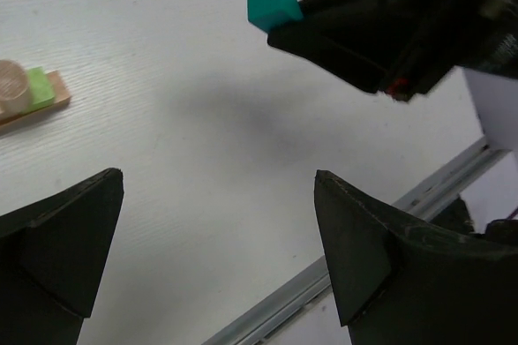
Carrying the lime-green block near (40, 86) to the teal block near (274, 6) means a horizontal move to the right in the frame.
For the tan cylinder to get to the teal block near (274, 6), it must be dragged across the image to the right.
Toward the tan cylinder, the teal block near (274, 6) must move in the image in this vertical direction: down.
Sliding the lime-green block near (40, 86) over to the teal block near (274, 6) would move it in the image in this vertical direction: up.
